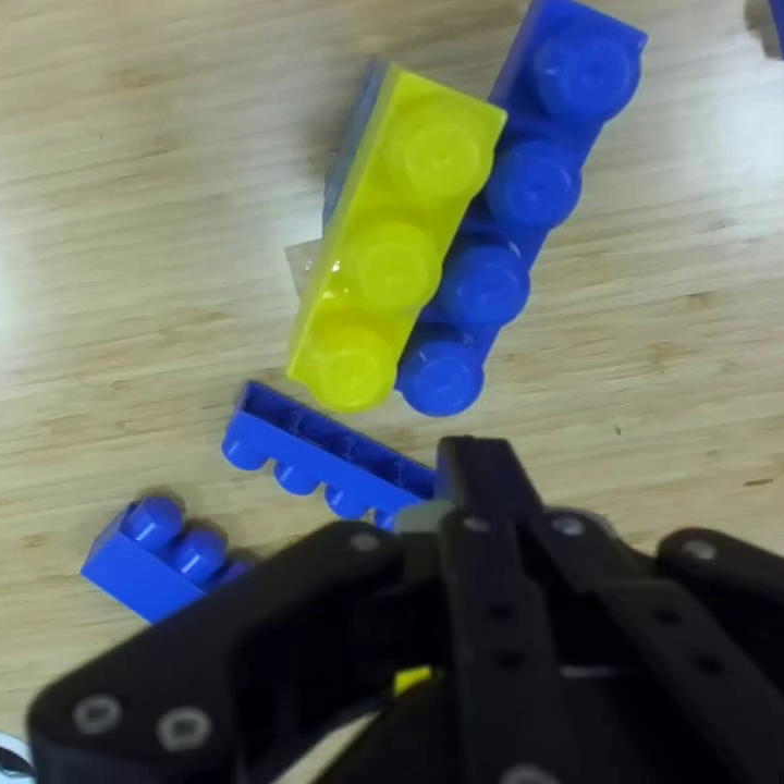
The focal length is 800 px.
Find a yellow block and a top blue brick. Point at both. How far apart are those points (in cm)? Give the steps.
Yellow block: pixel (421, 167), depth ≈ 20.6 cm
Top blue brick: pixel (572, 72), depth ≈ 20.8 cm
Offset in the image plane ≈ 4.6 cm
Depth offset = 20.8 - 20.6 = 0.2 cm
Total distance = sqrt(offset in the image plane^2 + depth offset^2) = sqrt(4.6^2 + 0.2^2) = 4.6 cm
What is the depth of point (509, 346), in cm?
42.1
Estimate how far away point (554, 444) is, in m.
0.444
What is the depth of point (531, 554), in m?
0.123
